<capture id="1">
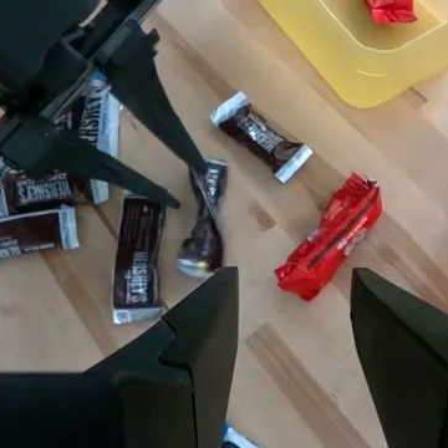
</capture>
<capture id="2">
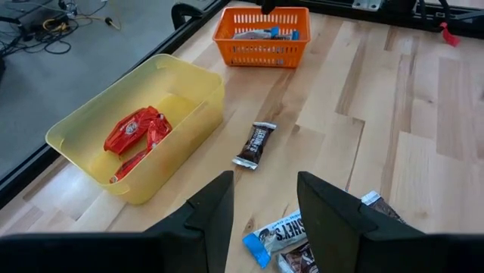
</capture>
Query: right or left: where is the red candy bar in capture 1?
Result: right
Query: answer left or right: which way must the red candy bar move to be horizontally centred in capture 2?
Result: right
